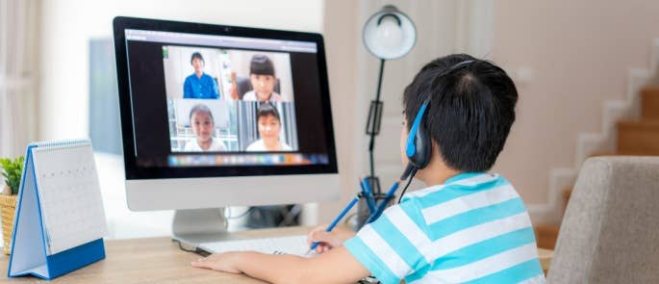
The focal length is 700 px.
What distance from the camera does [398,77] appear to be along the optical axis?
300 cm

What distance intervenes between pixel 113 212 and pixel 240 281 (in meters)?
2.55

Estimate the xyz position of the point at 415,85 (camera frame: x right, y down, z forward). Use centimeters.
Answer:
(14, -9, 118)

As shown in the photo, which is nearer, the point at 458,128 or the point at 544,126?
the point at 458,128

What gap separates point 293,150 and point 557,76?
2426 millimetres

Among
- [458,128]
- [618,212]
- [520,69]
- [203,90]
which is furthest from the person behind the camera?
[520,69]

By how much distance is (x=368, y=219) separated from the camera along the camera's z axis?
155 cm

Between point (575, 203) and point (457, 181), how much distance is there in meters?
0.24

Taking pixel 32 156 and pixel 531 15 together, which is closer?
pixel 32 156

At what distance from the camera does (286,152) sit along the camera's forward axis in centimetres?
158

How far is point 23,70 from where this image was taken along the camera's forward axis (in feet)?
13.4

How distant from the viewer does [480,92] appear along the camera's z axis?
1111 mm

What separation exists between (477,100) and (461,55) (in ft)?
0.38

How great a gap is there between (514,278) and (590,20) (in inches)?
117

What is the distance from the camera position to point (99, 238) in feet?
4.28

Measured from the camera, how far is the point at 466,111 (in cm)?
111

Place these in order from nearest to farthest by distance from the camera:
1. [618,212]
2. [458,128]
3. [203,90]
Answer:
[618,212], [458,128], [203,90]

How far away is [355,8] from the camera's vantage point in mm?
2678

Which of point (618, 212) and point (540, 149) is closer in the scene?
point (618, 212)

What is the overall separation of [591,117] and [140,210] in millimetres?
2999

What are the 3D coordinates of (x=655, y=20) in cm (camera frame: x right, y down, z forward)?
(185, -69, 399)

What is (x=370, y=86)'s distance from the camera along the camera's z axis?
9.37 ft

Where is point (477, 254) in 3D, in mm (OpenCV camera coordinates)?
(223, 170, 1061)
